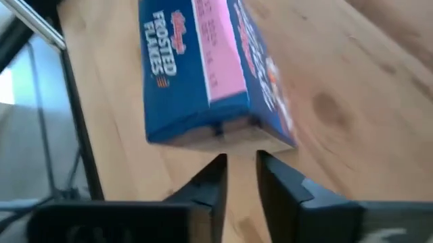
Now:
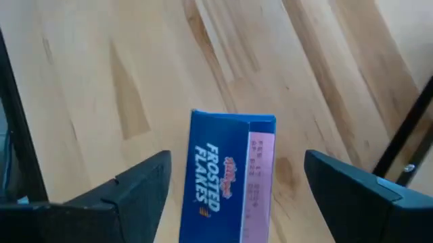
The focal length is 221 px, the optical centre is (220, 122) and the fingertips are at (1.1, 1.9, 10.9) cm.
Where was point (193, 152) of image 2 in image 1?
[143, 31]
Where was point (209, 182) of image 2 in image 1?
[161, 48]
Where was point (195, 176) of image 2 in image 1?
[148, 52]
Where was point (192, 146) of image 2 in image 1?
[142, 27]
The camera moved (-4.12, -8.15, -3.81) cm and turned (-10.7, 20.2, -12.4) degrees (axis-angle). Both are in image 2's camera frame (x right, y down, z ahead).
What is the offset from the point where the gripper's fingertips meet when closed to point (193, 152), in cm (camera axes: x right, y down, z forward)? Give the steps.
Same point in image 1: (143, 31)
Lens distortion: small
Corrected for the turn = (143, 31) rotated by (10.7, -20.2, 12.4) degrees = (58, -80)
Disparity in y = -80 - 152 = -232 px
Pixels from centre = -80 - 122 = -202 px
Depth = (focal length * move down - pixels from centre * move ahead) / disparity = (221 * (-8.15) - (-202) * (-3.81)) / (-232) = (-1801.15 - 769.62) / (-232) = -2570.77 / (-232) = 11.1 cm
Right of the camera = (x - centre x) * depth / focal length = (193 - 220) * 11.1 / 221 = -1.4 cm
Down from the camera = (y - centre y) * depth / focal length = (152 - 122) * 11.1 / 221 = 1.5 cm
Offset = (right, down, depth) - fingertips = (-1.4, 1.5, 11.1) - (1.1, 1.9, 10.9) = (-2.5, -0.4, 0.2) cm
Between the fingers? maybe
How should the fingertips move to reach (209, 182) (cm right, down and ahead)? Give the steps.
Same point in image 1: (161, 48)
Lens distortion: small
Corrected for the turn = (161, 48) rotated by (10.7, -20.2, 12.4) degrees = (82, -45)
Disparity in y = -45 - 182 = -227 px
Pixels from centre = -45 - 122 = -167 px
Depth = (focal length * move down - pixels from centre * move ahead) / disparity = (221 * (-8.15) - (-167) * (-3.81)) / (-227) = (-1801.15 - 636.27) / (-227) = -2437.42 / (-227) = 10.7 cm
Right of the camera = (x - centre x) * depth / focal length = (209 - 220) * 10.7 / 221 = -0.5 cm
Down from the camera = (y - centre y) * depth / focal length = (182 - 122) * 10.7 / 221 = 2.9 cm
Offset = (right, down, depth) - fingertips = (-0.5, 2.9, 10.7) - (1.1, 1.9, 10.9) = (-1.6, 1.0, -0.2) cm
Between the fingers? yes
